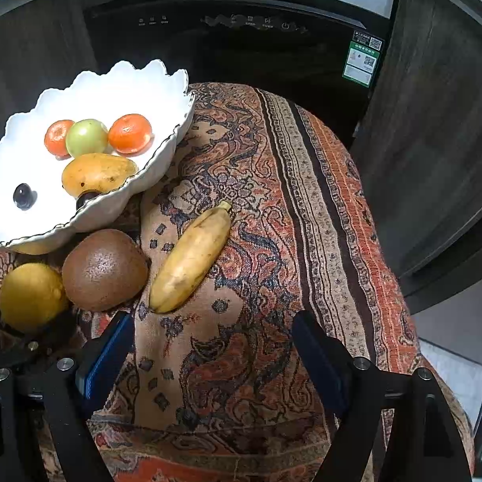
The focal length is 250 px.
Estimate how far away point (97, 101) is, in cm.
26.9
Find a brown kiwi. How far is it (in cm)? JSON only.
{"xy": [104, 271], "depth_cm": 14.2}
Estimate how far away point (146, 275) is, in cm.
16.4
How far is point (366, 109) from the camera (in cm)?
28.8
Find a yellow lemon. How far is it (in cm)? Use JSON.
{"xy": [33, 293], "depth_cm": 13.4}
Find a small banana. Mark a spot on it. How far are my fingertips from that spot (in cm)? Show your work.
Where the fingertips would meet: pixel (214, 314), depth ≈ 12.9 cm
Small banana: pixel (201, 243), depth ≈ 16.7 cm
Ahead = object depth − fingertip depth = 16.7 − 12.9 = 3.8 cm
Right of the fingertips ≈ -0.9 cm
Down from the fingertips ≈ -3.9 cm
Total distance = √(ahead² + right² + down²) = √(3.8² + (-0.9)² + (-3.9)²) = 5.5 cm
